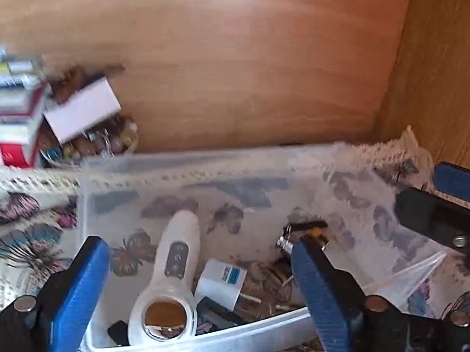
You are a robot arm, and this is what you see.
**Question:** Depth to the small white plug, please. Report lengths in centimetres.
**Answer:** Close to 19.5 centimetres.

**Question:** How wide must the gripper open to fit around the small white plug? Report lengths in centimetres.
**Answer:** I'd put it at 2.9 centimetres.

